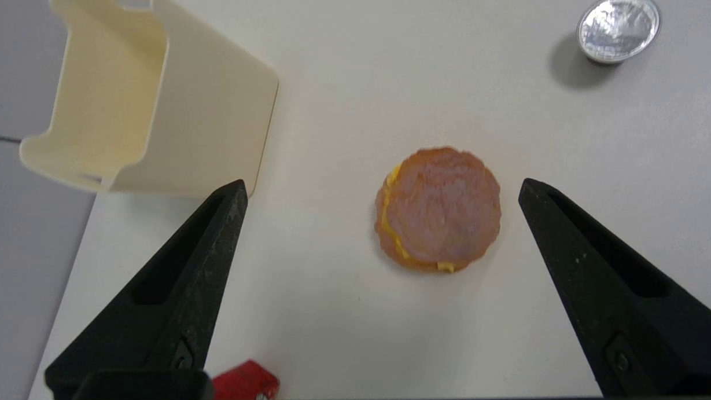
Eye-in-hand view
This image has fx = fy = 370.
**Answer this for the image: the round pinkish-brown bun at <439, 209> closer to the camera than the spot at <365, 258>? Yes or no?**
yes

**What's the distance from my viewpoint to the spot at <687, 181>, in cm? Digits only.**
19.7

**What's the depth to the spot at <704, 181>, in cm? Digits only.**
19.4

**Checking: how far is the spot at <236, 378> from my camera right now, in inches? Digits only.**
10.1

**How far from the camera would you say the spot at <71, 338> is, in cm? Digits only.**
41.1

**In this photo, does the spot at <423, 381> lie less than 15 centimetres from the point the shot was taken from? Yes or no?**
no

